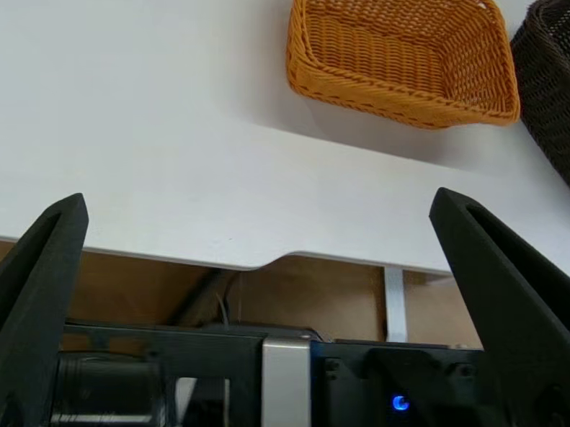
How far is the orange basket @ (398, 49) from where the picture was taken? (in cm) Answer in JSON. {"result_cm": 66.7}
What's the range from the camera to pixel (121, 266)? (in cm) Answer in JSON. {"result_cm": 105.4}
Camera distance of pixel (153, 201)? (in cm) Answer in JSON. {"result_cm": 45.1}
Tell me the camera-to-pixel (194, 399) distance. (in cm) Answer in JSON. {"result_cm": 42.1}
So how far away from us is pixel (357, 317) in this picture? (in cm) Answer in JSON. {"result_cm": 120.7}
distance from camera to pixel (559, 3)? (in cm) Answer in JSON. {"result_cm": 68.7}
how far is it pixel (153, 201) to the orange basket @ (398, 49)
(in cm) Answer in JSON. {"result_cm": 41.7}
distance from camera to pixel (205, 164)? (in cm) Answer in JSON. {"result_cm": 48.8}
